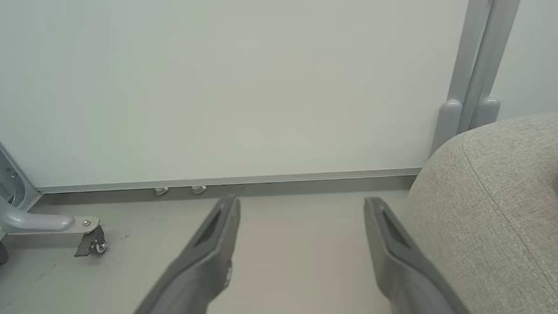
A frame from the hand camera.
**Tell me by how much pixel x=42, y=2 is farther from the camera than the seat at x=520, y=237.**
Approximately 30 cm.

**What's the z-distance of pixel x=148, y=197 from the camera?**
81 cm, roughly.

**Please compute the straight-line distance between the seat at x=520, y=237 and pixel x=148, y=197.**
Around 79 cm.

**When you look at this picture and think about how far things are from the camera, which would you say is nearer, pixel x=551, y=255 or pixel x=58, y=265?**
Pixel x=551, y=255, I think.

**Please determine whether pixel x=306, y=133 is closer to the camera than pixel x=151, y=218. Return a boolean.**
True

